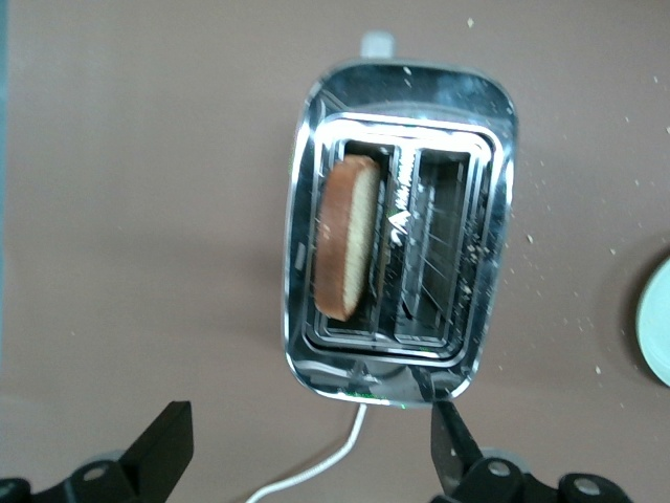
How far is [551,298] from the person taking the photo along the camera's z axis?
1.556 ft

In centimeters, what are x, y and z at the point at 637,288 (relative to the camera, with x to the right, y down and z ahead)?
(34.9, 3.8, 47.0)

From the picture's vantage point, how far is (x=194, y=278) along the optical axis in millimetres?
477

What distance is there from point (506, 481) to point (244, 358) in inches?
16.94

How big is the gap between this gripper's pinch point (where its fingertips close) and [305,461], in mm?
407

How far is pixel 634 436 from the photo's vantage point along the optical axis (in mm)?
503

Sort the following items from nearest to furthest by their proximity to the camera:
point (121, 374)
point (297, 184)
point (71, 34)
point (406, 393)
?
1. point (297, 184)
2. point (406, 393)
3. point (71, 34)
4. point (121, 374)

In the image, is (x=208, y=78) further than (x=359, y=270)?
Yes

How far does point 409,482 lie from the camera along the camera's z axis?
1.709 ft

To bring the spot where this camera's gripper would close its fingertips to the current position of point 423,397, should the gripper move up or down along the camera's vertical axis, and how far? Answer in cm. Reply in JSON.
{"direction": "down", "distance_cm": 4.4}

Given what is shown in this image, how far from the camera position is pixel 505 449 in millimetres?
510

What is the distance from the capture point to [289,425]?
0.508m

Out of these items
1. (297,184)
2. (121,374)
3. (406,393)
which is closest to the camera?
(297,184)

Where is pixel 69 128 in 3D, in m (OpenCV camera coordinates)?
(-0.301, -0.143, 0.450)

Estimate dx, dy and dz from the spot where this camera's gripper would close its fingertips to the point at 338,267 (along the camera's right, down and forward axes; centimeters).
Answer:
(1.0, -5.5, 7.3)

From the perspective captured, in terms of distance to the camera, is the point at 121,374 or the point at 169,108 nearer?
the point at 169,108

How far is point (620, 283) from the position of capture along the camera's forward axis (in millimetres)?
469

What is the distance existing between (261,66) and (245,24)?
0.045 meters

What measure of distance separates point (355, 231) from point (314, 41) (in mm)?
282

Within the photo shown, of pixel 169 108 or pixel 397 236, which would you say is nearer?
pixel 397 236

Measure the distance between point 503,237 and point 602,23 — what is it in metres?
0.314

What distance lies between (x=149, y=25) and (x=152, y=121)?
0.098 m

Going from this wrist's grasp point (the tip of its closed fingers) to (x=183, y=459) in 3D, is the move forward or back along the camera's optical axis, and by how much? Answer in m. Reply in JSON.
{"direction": "back", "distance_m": 0.021}

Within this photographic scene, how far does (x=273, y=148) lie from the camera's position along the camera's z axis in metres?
0.449

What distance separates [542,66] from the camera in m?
0.430

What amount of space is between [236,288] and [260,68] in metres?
0.247

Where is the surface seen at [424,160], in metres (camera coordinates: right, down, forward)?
(0.060, -0.066, 0.280)
